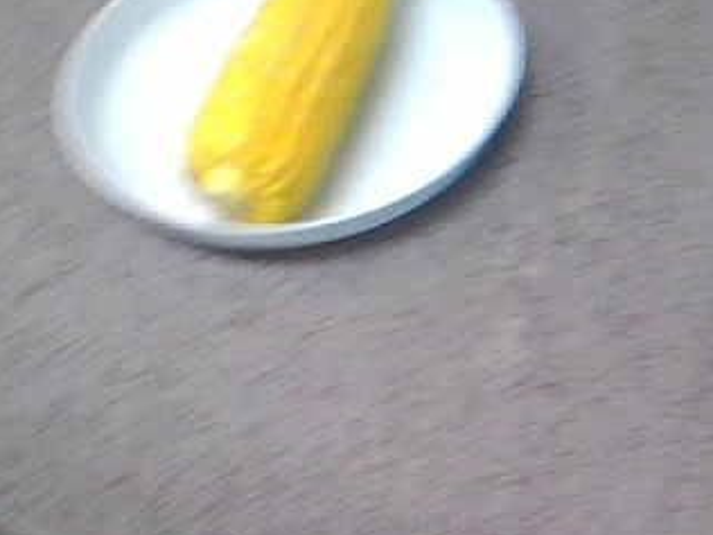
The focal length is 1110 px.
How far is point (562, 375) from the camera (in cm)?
38.4
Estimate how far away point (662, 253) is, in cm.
41.5
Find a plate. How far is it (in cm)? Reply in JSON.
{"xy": [134, 80], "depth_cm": 47.2}
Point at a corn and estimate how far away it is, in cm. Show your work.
Location: (274, 116)
Endpoints: (249, 24), (367, 82)
Apparent size = sqrt((367 - 249)**2 + (82 - 24)**2) = 131 px
Actual size ~ 5.1 cm
Depth = focal length * actual size / apparent size = 1110 * 5.1 / 131 = 43.2 cm
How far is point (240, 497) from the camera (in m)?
0.360
